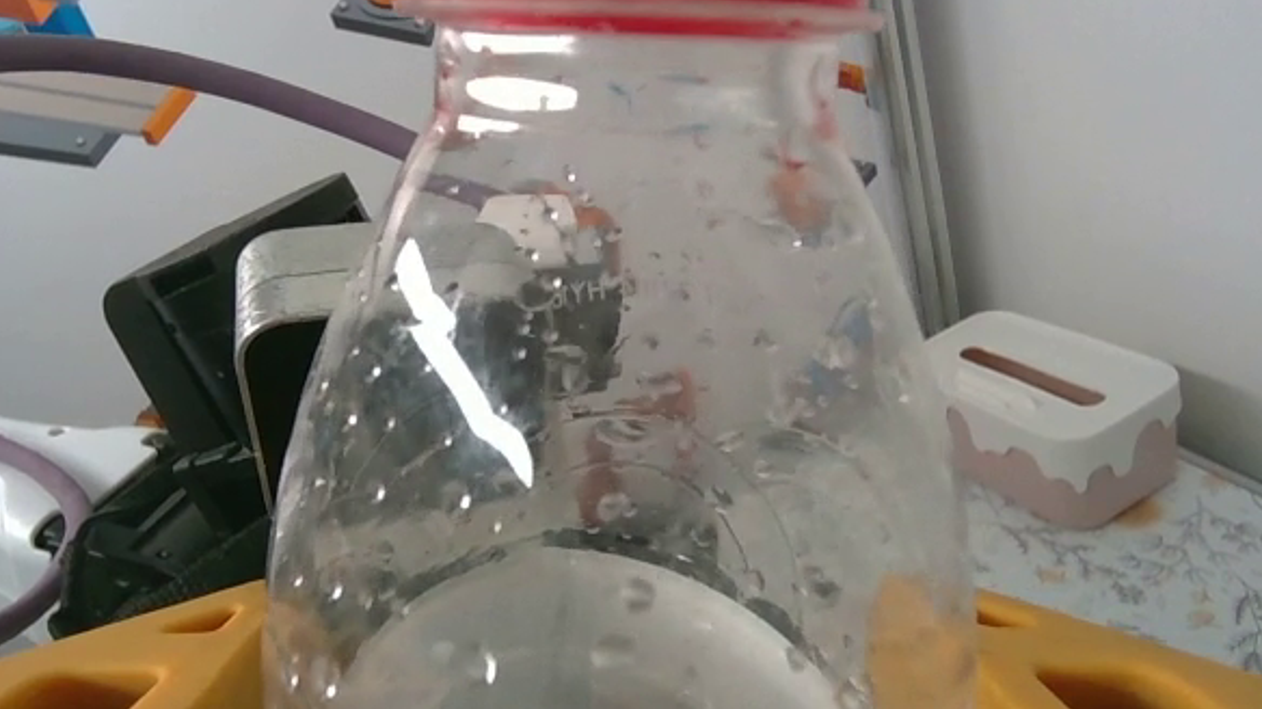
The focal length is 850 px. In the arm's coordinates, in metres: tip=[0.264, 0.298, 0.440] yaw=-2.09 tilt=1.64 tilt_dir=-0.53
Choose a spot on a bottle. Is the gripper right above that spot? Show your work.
Bottle: pixel (610, 506)
Going straight down, the gripper lands at: (595, 619)
Offset right in the picture ≈ 0.008 m
Offset up in the picture ≈ -0.015 m, ignoring height (the point only appears above the landing spot because of the viewpoint)
Picture right, in the arm's axes = (cos(yaw), sin(yaw)) = (cos(-2.09), sin(-2.09)) = (-0.496, -0.868)
Picture up, in the arm's axes = (-sin(yaw), cos(yaw)) = (0.868, -0.496)
Move = offset right * picture right + offset up * picture up = 0.008 * (-0.496, -0.868) + (-0.015) * (0.868, -0.496) = (-0.017, 0.000) m
Target = tip + move = (0.264, 0.298) + (-0.017, 0.000) = (0.247, 0.298) m
Length of the move = sqrt((-0.017)^2 + 0.000^2) = 0.017 m
Lined up (within 0.02 m)? 0.017 < 0.02, so yes
